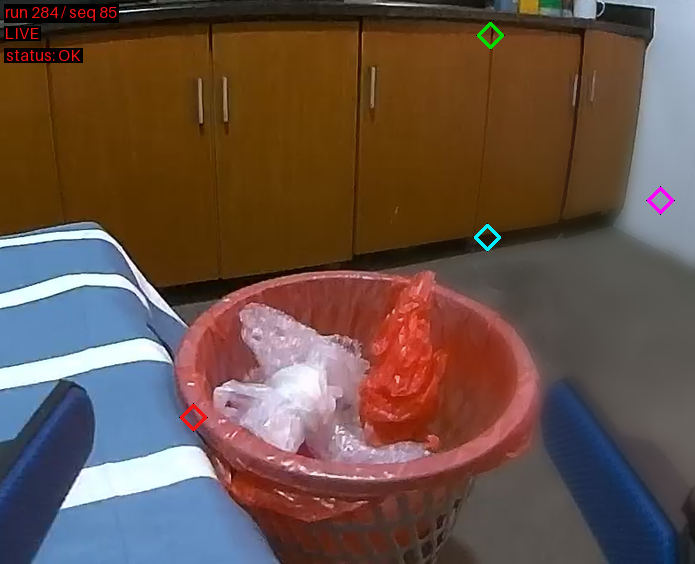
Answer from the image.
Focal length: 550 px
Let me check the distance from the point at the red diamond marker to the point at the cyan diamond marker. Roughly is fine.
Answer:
163 centimetres
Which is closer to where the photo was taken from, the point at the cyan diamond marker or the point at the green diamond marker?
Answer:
the point at the green diamond marker
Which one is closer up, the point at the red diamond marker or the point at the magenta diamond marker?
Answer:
the point at the red diamond marker
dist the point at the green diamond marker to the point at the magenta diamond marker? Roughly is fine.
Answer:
92 centimetres
